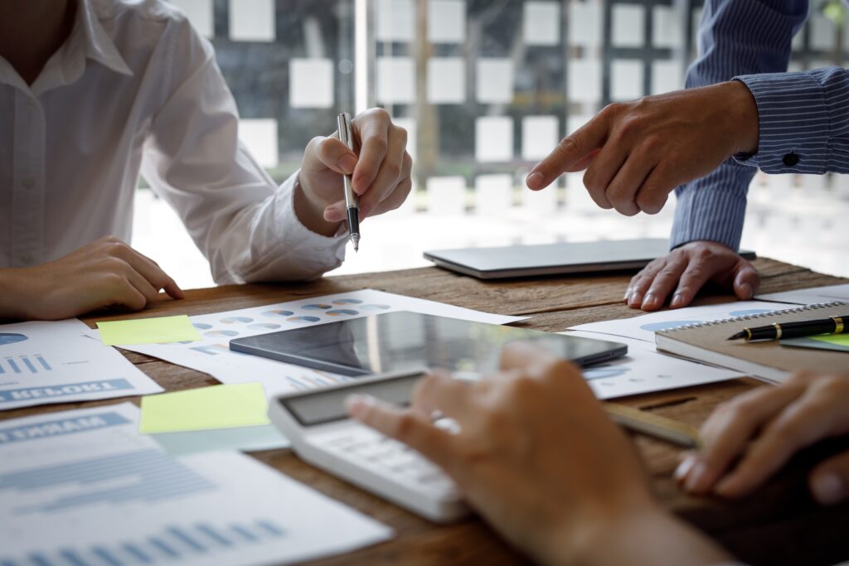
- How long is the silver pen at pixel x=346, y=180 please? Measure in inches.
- 4.6 inches
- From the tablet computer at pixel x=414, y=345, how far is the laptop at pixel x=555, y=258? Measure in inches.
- 14.2 inches
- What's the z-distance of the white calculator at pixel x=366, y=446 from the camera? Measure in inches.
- 29.0 inches
